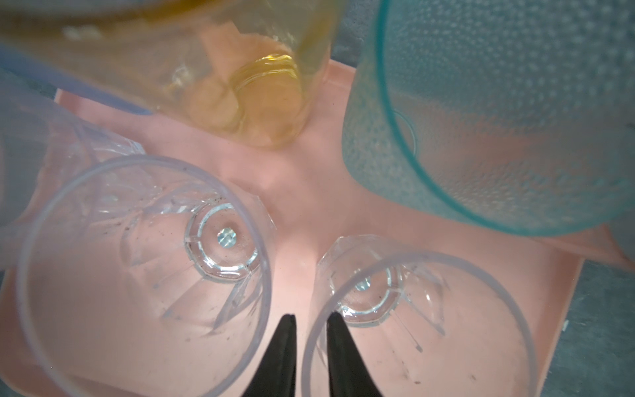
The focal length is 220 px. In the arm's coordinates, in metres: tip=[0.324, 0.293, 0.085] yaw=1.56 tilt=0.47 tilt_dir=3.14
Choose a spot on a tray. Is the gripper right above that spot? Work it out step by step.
Tray: at (312, 196)
Going straight down, the gripper lands at: (308, 269)
Gap right in the picture ~ 0.003 m
Gap up in the picture ~ 0.051 m
Picture right, in the arm's axes = (cos(yaw), sin(yaw)) = (cos(1.56), sin(1.56)) = (0.011, 1.000)
Picture up, in the arm's axes = (-sin(yaw), cos(yaw)) = (-1.000, 0.011)
Move = gap right * picture right + gap up * picture up = 0.003 * (0.011, 1.000) + 0.051 * (-1.000, 0.011) = (-0.051, 0.004) m
New position = tip + move = (0.324, 0.293) + (-0.051, 0.004) = (0.273, 0.297) m
Distance to move = sqrt((-0.051)**2 + 0.004**2) = 0.051 m
Lined up (within 0.02 m)? 0.051 >= 0.02, so no
